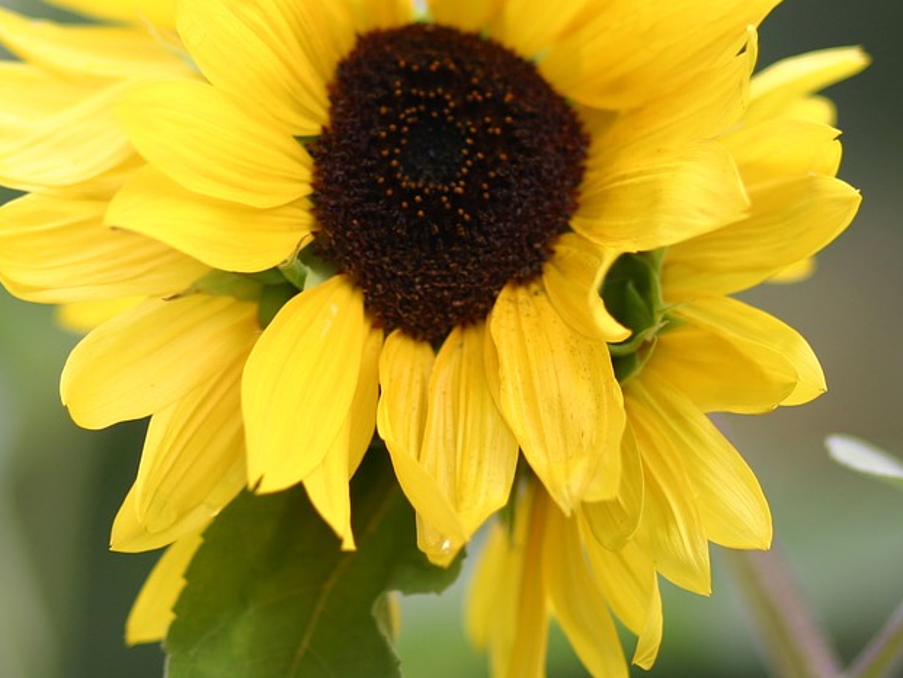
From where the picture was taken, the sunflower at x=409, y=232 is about 316 mm away.
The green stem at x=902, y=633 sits 343 mm from the camera.
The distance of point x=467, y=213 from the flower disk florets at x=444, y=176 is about 7 mm.
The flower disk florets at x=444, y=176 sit 318 mm from the camera.
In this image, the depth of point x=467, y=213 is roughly 316 mm.
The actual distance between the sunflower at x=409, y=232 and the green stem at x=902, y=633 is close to 103 mm.
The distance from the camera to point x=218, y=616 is 313 mm.
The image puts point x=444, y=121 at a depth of 320 mm.
